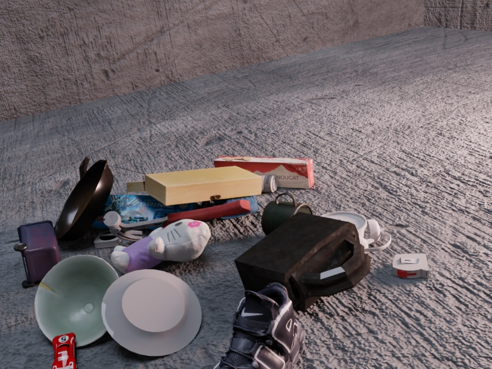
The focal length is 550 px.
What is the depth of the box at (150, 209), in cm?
137.0
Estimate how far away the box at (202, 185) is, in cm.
133.4
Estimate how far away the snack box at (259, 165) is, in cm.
146.8
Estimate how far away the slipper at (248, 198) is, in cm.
131.7
